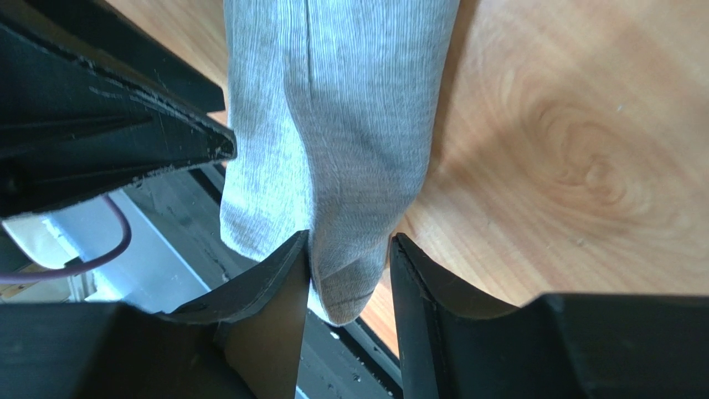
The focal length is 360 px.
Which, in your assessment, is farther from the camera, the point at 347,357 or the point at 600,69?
the point at 347,357

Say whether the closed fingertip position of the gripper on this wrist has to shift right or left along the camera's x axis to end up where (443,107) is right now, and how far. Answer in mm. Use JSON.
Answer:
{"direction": "right", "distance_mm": 36}

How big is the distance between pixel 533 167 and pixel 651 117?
0.118 ft

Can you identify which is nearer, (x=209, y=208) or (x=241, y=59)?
(x=241, y=59)

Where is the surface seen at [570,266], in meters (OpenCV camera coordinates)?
(0.086, 0.027, 0.138)

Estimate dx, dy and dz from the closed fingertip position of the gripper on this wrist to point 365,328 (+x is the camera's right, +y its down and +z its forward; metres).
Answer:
(0.011, 0.072, 0.095)

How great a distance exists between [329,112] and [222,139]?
4.5 centimetres

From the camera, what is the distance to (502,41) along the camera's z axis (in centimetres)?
11.5

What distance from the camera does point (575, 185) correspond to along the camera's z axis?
4.86 inches

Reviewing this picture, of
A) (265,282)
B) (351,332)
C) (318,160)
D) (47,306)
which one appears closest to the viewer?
(47,306)

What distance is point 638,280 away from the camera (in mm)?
126

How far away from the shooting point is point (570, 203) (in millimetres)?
127

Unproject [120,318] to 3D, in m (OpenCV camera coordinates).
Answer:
(-0.023, 0.012, 0.035)

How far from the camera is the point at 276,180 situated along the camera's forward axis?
6.77 inches

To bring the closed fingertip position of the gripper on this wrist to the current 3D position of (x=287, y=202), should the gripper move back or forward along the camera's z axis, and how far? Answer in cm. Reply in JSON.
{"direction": "forward", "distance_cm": 2.4}

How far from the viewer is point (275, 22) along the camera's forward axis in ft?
0.449

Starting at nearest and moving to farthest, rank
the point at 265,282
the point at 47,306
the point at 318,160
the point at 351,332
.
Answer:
the point at 47,306
the point at 265,282
the point at 318,160
the point at 351,332

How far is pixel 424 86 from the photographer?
0.128 metres

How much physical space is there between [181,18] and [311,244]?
5.91 inches

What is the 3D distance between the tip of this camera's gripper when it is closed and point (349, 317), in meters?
0.044

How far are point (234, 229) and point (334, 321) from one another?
0.246 feet

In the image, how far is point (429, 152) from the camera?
0.475 feet

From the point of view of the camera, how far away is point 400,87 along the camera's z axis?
13.0 cm

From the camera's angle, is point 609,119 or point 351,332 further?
point 351,332

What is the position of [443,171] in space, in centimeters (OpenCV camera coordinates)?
(3.9, -1.1, 15.0)

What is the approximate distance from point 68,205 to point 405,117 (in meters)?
0.124

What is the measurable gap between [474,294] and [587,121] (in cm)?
7.2
